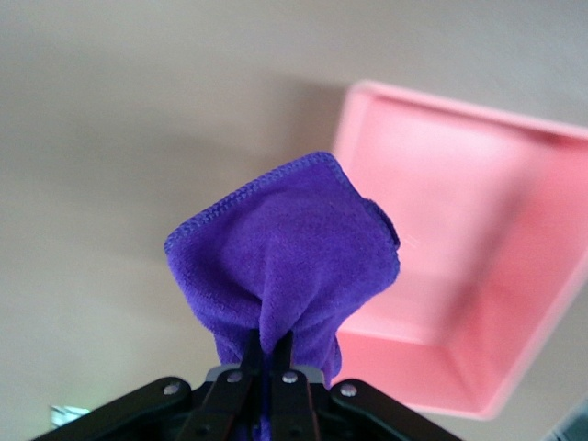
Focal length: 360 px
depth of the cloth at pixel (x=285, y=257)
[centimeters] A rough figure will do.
About 16 cm.
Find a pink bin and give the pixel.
(x=478, y=276)
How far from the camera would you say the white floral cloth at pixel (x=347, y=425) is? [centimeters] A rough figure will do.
Not in view.
